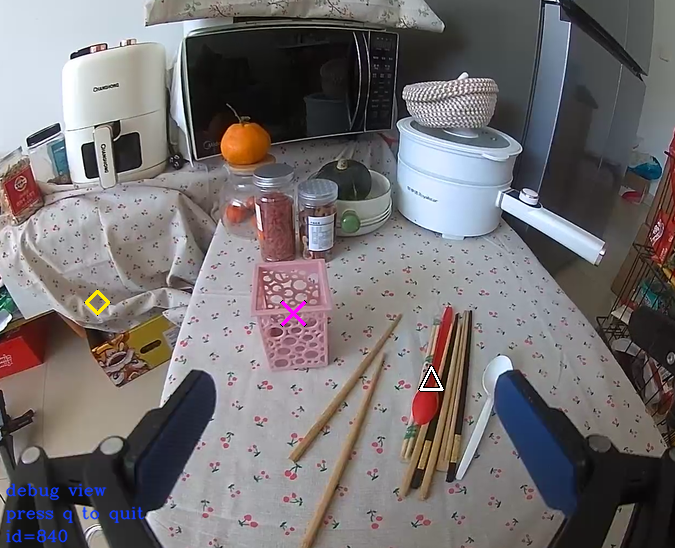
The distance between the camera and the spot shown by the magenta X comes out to 30.2 centimetres.
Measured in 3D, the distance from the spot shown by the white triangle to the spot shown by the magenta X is 16.9 centimetres.
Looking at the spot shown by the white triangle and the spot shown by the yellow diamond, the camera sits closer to the spot shown by the white triangle.
